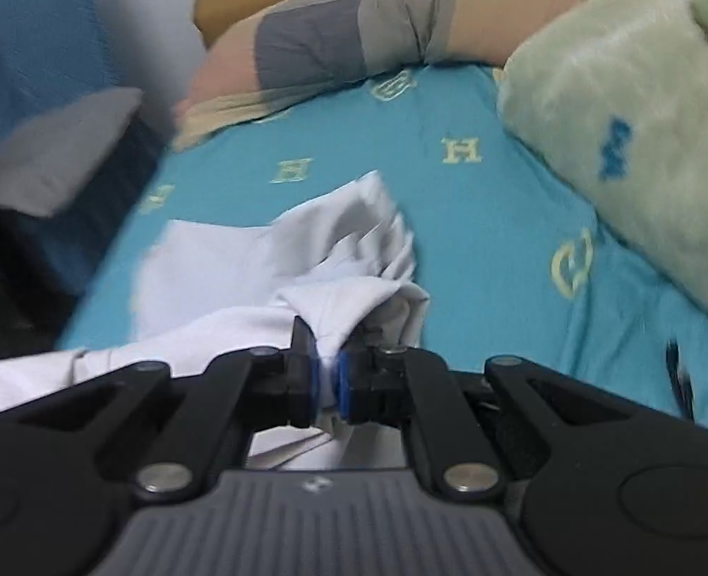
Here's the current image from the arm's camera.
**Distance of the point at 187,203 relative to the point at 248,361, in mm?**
Straight line: 576 millimeters.

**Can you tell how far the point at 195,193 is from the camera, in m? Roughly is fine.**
0.64 meters, roughly.

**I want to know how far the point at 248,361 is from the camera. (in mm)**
It's 99 millimeters away.

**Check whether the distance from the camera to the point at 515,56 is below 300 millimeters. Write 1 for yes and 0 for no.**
0

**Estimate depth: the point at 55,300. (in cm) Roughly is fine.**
The camera is 93 centimeters from the point at 55,300.

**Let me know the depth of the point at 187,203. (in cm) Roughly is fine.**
About 63 centimeters from the camera.

